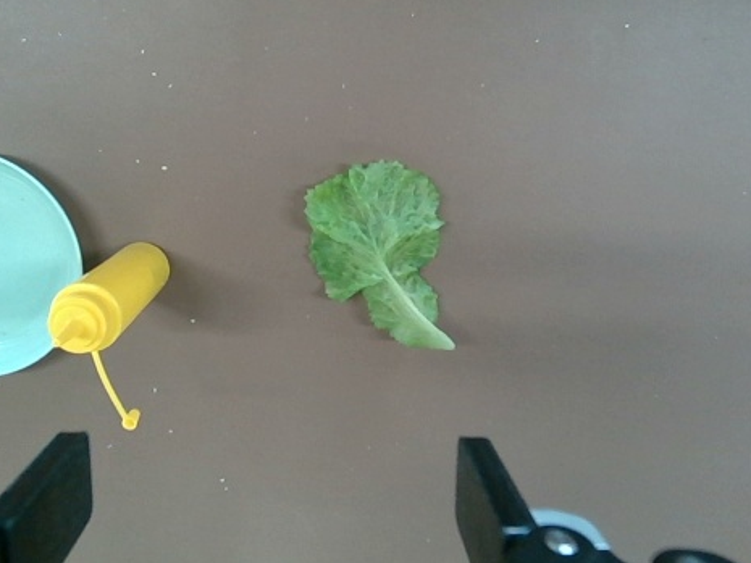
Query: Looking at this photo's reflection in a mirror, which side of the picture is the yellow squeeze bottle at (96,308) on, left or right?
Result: right
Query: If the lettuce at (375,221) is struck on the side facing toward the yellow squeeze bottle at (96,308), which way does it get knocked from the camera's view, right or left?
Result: right
